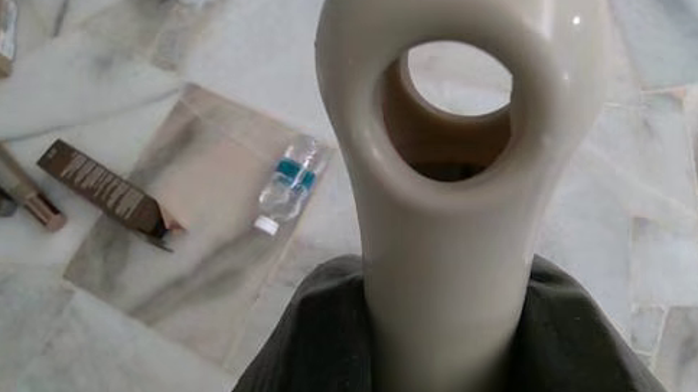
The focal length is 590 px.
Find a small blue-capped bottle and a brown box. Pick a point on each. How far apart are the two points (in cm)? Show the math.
Small blue-capped bottle: at (286, 179), depth ≈ 72.0 cm
Brown box: at (103, 183), depth ≈ 73.4 cm
Offset in the image plane ≈ 23.4 cm
Depth offset = 73.4 − 72.0 = 1.4 cm
Straight-line distance = √(offset in the image plane² + depth offset²) = √(23.4² + 1.4²) = 23.4 cm
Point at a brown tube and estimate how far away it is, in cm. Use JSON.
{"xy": [12, 179], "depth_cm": 76.0}
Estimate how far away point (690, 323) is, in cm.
68.5
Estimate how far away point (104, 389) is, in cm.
71.2
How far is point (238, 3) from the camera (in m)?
0.83
